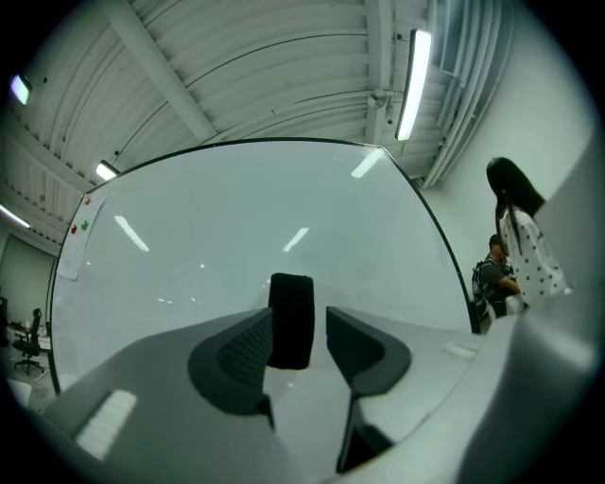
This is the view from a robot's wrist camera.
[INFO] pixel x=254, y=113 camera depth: 94.7 centimeters.
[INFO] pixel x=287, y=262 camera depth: 18.4 centimeters.
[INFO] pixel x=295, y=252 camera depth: 19.1 centimeters.
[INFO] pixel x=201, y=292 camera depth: 15.0 centimeters.
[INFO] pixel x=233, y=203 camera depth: 20.8 centimeters.
